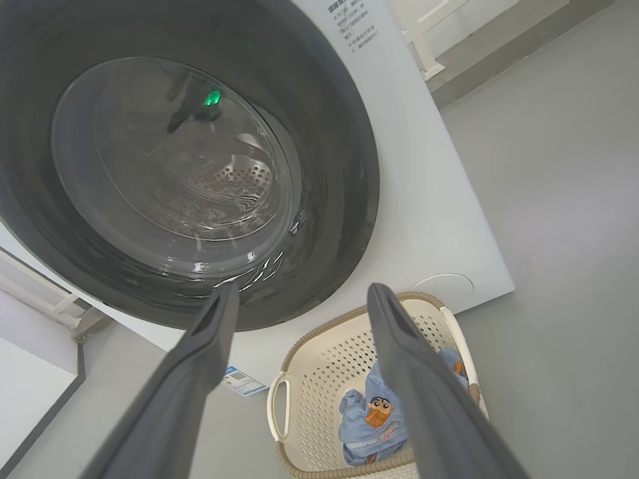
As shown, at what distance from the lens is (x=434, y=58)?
1.295 m

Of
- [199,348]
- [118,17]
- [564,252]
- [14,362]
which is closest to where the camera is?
[199,348]

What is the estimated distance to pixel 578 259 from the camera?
1.798 ft

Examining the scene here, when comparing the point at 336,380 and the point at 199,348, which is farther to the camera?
the point at 336,380

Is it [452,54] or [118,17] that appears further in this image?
[452,54]

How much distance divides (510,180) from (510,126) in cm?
21.4

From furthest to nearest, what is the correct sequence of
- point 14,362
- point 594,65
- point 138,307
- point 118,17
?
point 14,362
point 594,65
point 138,307
point 118,17

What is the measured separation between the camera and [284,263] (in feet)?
1.486

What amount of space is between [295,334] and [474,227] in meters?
0.342

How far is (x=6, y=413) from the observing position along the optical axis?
124.1 cm

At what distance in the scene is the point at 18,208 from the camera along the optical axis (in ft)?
1.261

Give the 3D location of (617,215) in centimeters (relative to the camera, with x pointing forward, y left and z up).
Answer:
(56.0, -48.6, 3.9)

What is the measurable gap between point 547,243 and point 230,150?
1.825ft

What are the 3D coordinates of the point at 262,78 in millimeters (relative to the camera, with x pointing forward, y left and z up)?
(310, 54, 150)

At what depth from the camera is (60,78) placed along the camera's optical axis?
1.035 feet

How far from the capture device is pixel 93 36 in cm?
28.8

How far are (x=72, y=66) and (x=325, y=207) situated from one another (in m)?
0.293

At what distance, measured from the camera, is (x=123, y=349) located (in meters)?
1.367

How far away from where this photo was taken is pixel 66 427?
3.988 feet

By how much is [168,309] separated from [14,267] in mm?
1810

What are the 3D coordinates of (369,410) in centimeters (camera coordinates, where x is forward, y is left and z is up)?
(47.4, -7.3, -25.6)

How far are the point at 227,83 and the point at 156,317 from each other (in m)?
0.376

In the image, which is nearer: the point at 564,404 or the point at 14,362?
the point at 564,404
